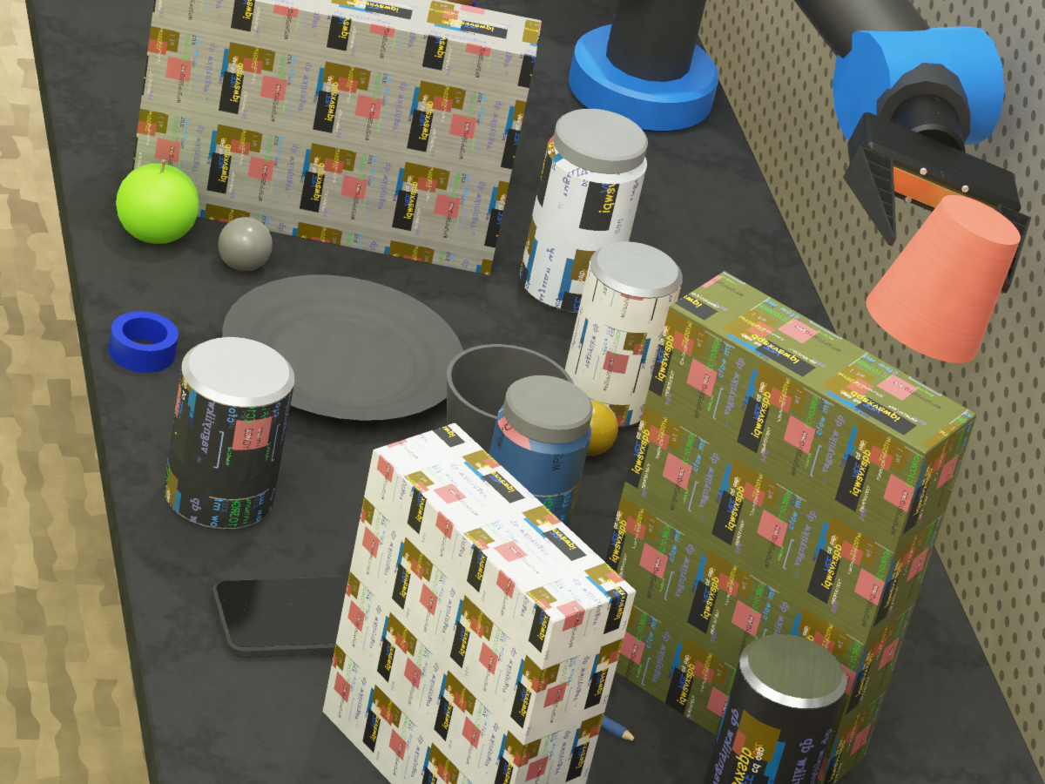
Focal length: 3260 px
Can you estimate how far the plate at (x=350, y=344) is from the cup at (x=947, y=280)?
[A] 0.69m
[B] 0.43m

[B]

Give me the depth of the box at (x=471, y=625).
[A] 1.88m
[B] 4.13m

[A]

Tell me how far it is between the box at (x=471, y=625) and the point at (x=326, y=301).
[A] 0.55m
[B] 0.95m

[A]

Depth estimate for the cup at (x=947, y=280), please.
[A] 2.24m
[B] 1.06m

[A]

How far does the point at (x=643, y=564) lie from the point of view of this shot?
[A] 1.30m
[B] 2.07m

[B]

Figure out whether the point at (x=186, y=400) or the point at (x=337, y=207) is nearer the camera.
[A] the point at (x=186, y=400)
[B] the point at (x=337, y=207)

[A]

Say which is nearer to the lens: the plate at (x=350, y=344) or the point at (x=711, y=31).
[A] the plate at (x=350, y=344)
[B] the point at (x=711, y=31)

[A]

What's the difference between how far the point at (x=326, y=301) is and how far the point at (x=845, y=343) is from the camera?
[A] 0.23m
[B] 0.41m

[B]

